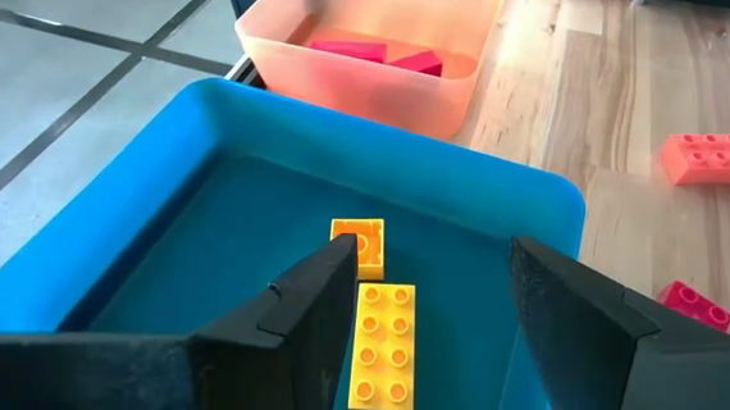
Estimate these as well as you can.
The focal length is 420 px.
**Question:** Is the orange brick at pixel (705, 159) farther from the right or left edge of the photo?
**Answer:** Left

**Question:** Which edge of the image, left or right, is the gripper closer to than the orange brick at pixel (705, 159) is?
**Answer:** Left

